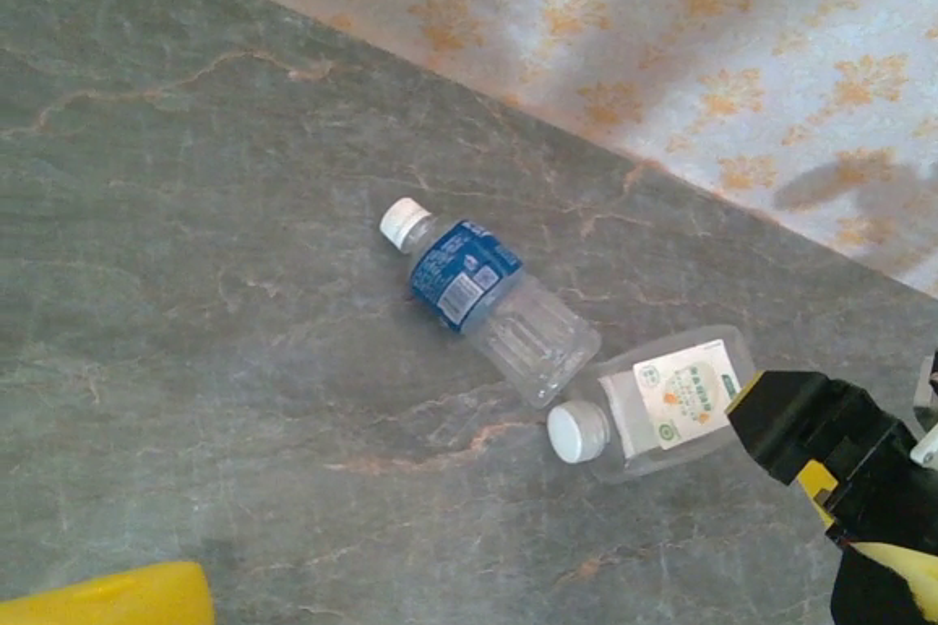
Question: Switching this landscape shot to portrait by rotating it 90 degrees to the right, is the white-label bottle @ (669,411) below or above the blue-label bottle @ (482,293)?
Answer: below

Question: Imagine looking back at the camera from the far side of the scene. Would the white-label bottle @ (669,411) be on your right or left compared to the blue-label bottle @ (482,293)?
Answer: left

